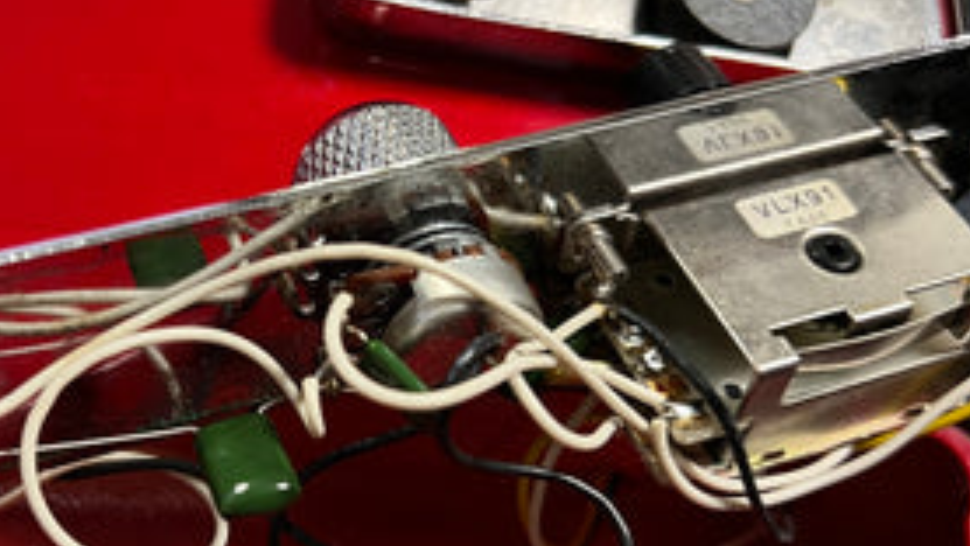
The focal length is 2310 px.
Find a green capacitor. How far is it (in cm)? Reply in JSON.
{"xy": [246, 467], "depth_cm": 24.3}
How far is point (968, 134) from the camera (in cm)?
27.7
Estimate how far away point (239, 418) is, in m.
0.248
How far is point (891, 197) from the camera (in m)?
0.252
